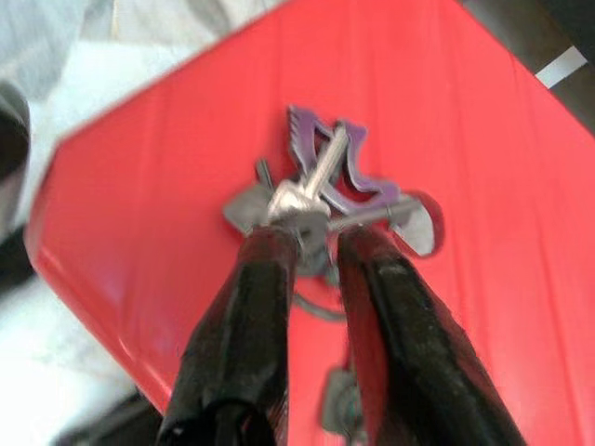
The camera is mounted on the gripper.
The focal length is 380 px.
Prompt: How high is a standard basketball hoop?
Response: 10 feet (about 3.05 m)

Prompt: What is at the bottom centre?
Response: The two dark fingers of a gripper are at the bottom centre.

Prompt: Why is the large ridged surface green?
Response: It isn't green; the large ridged surface is red.

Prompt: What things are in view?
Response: Keys, a purple wavy-edged item, a red surface, gripper fingers

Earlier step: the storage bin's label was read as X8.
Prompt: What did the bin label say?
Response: X8

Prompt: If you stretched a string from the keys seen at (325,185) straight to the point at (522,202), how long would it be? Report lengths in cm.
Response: Around 11.4 cm

